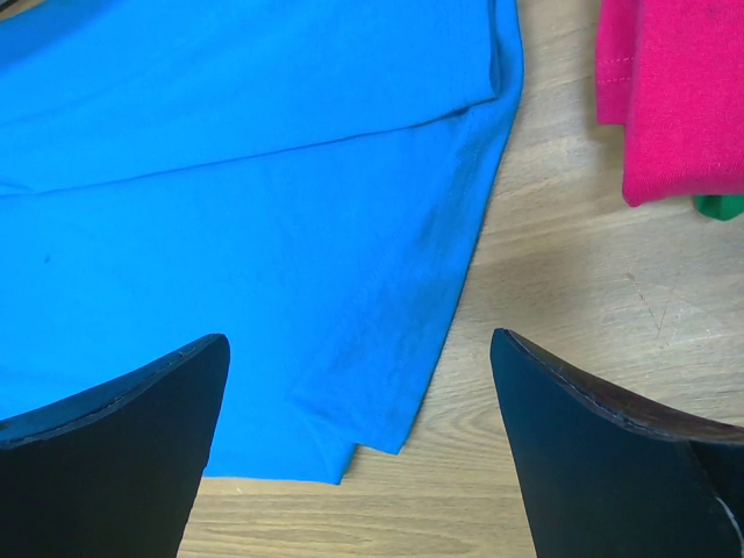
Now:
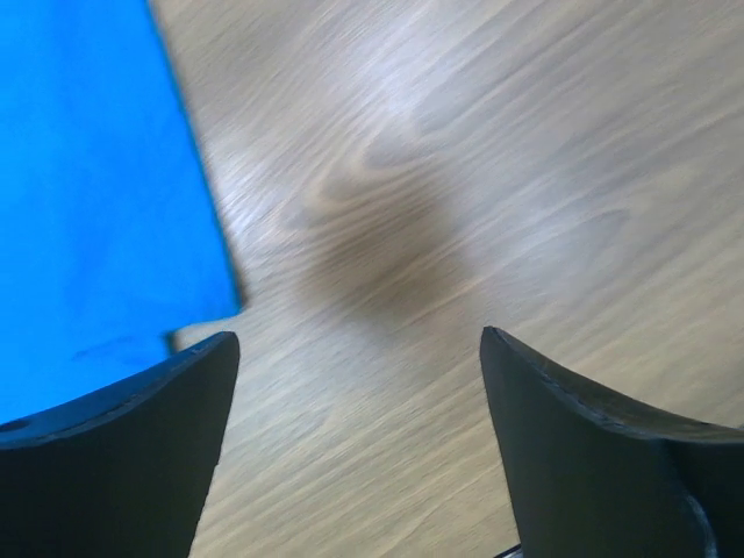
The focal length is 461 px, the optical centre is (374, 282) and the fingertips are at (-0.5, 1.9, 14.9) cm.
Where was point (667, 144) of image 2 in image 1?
out of view
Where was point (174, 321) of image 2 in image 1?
[365, 440]
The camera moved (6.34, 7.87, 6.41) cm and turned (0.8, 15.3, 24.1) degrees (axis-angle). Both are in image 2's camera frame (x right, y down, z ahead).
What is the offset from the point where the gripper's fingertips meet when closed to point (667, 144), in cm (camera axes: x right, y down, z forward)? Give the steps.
Match in image 1: out of view, so can't triangulate
Depth ≈ 17.6 cm
Right of the camera ≈ 11.4 cm
Down from the camera ≈ -5.3 cm
Offset = (right, down, depth) − fingertips = (11.4, -5.3, 17.6) − (-0.5, 1.9, 14.9) = (11.9, -7.2, 2.7) cm
Is that point where the fingertips would close? no
